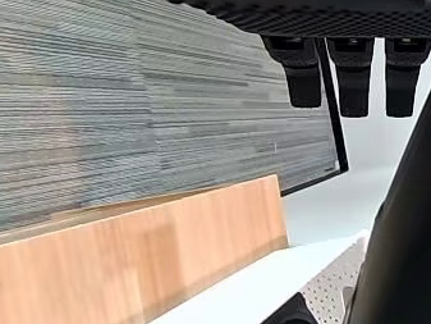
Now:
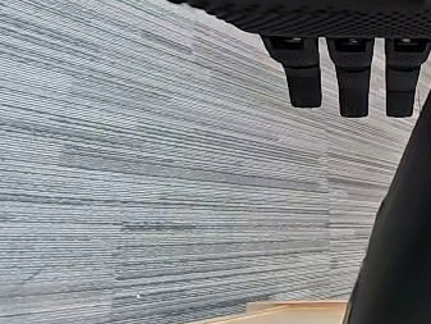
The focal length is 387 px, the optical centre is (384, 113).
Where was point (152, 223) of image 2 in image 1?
out of view
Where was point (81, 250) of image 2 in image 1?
out of view
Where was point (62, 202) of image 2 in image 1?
out of view
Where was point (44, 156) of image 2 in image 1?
out of view
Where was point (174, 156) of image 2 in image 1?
out of view
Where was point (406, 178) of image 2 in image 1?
on the gripper
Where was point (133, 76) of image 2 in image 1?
out of view
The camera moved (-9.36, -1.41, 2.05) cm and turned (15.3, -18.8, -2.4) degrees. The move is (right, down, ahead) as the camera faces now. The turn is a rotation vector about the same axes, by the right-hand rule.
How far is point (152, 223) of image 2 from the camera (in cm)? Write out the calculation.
In image 1: out of view, so can't triangulate
Estimated depth ≈ 65.3 cm
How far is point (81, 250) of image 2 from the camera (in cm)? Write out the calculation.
In image 1: out of view, so can't triangulate
Estimated depth ≈ 56.7 cm
